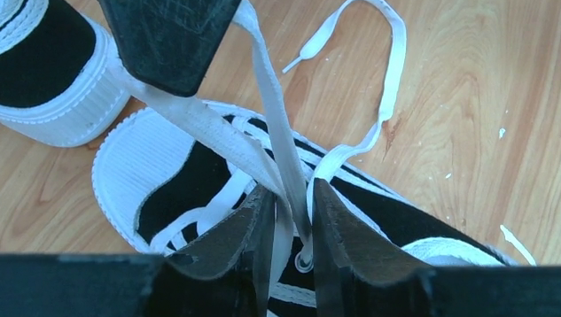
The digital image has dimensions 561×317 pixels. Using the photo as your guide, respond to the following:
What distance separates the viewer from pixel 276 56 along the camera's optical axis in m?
0.26

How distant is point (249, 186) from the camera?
179mm

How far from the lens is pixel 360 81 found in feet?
0.81

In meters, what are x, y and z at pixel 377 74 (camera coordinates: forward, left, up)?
(0.247, -0.064, 0.055)

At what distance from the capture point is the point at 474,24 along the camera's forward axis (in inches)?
10.10

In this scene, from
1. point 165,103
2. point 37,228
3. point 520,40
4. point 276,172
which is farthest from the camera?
point 520,40

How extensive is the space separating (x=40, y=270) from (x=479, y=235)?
0.23 m

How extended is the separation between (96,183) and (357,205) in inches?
5.00

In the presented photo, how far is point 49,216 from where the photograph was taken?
8.97 inches

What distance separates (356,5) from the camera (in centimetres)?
26.5

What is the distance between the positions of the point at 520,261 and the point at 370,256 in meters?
0.18

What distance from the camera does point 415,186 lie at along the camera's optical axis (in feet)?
0.73

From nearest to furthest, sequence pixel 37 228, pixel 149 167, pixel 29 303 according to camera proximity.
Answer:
pixel 29 303
pixel 149 167
pixel 37 228

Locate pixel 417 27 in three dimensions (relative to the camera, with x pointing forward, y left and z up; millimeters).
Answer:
(258, -95, 91)

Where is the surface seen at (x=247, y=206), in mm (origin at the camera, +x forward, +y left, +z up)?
(112, 9, -14)

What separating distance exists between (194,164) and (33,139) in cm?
12.3

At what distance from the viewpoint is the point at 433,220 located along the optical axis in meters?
0.16

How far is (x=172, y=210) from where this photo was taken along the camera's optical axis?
0.18m

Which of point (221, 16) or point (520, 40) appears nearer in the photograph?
point (221, 16)

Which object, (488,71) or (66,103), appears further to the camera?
(488,71)

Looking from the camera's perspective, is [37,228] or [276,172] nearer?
[276,172]

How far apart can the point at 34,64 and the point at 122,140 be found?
2.09 inches

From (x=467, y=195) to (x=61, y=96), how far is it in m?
0.23
